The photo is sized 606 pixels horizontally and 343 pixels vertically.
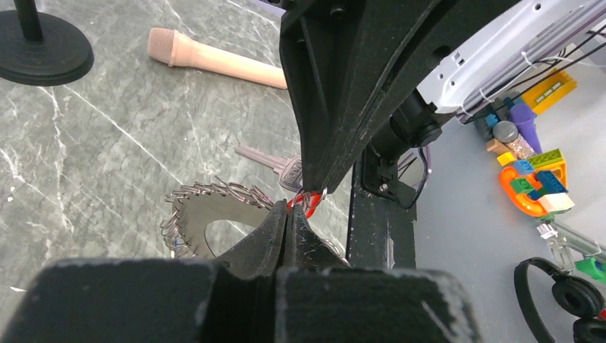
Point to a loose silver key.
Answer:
(276, 166)

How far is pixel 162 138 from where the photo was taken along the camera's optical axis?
38.4cm

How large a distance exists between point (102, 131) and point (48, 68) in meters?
0.09

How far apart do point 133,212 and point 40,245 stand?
0.08 meters

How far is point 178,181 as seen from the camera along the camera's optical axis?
36.5 cm

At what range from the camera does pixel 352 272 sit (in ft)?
0.11

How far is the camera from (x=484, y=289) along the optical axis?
502 mm

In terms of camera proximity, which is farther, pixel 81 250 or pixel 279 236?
pixel 81 250

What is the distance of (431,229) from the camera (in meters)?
0.52

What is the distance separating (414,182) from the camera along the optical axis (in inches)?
22.07

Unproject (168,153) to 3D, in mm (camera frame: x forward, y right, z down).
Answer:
(377, -164, -24)

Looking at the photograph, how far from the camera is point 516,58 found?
668 millimetres

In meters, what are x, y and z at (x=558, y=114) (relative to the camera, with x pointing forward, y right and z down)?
(0.863, 0.726, -0.166)

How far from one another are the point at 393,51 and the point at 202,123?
1.170 ft

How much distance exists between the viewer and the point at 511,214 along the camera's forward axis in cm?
65.5

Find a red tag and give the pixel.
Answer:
[308,205]

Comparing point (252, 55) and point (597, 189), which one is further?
point (597, 189)

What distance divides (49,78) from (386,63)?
402 mm

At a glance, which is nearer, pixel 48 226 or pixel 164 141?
pixel 48 226
